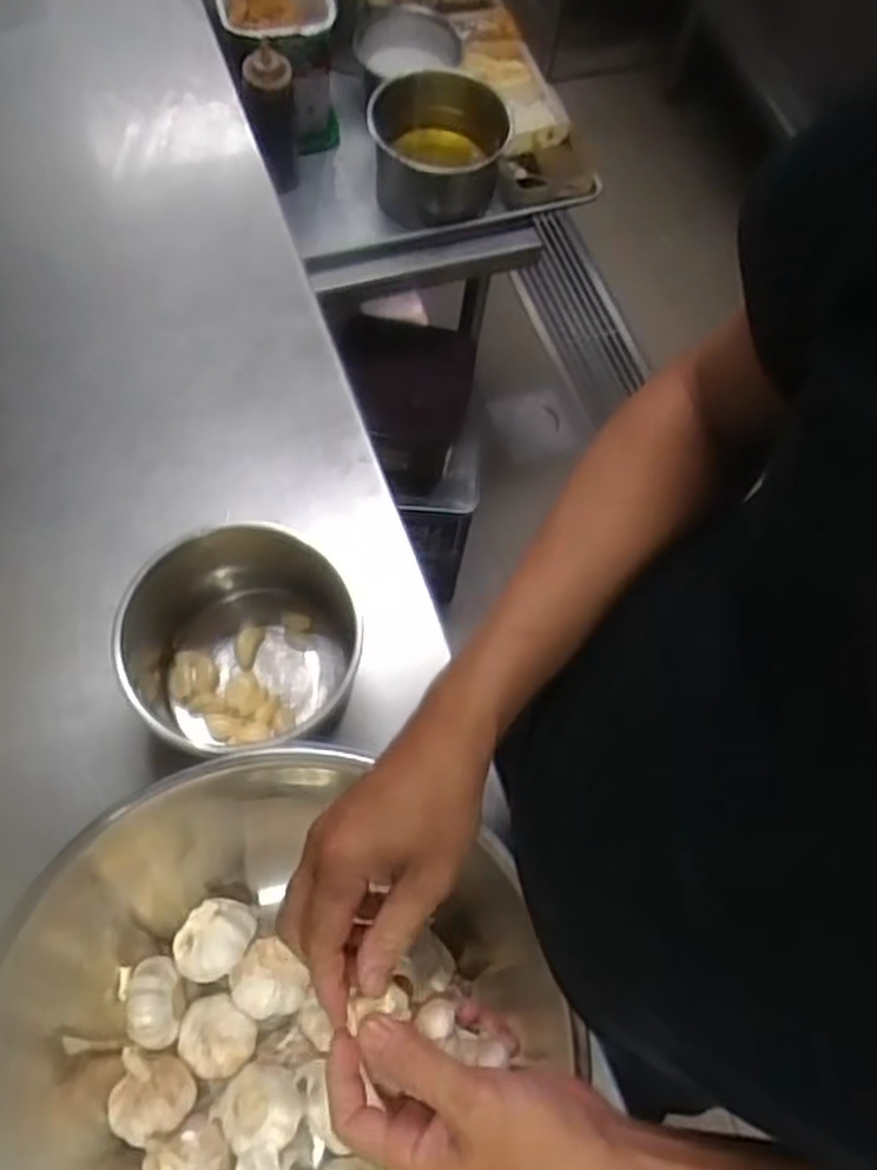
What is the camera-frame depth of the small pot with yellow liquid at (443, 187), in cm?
108.5
